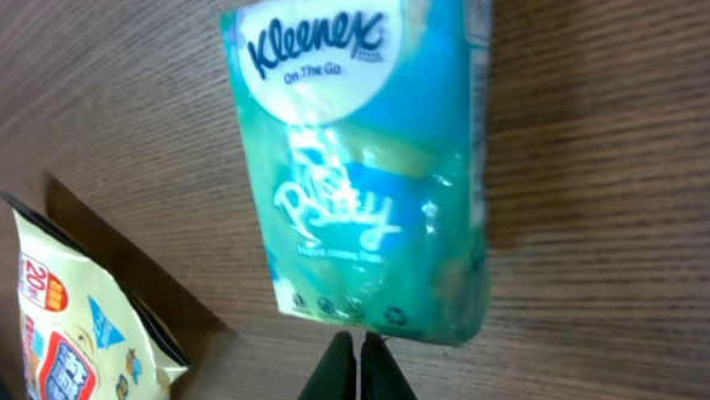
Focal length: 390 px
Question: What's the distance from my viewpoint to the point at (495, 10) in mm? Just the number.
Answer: 82

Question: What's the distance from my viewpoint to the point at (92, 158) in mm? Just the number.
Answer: 179

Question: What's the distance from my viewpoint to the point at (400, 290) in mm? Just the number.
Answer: 68

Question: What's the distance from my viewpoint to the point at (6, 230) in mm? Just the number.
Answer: 265

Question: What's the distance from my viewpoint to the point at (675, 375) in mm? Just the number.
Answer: 92

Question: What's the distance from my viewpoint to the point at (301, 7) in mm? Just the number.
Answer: 62

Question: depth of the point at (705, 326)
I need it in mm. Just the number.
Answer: 85

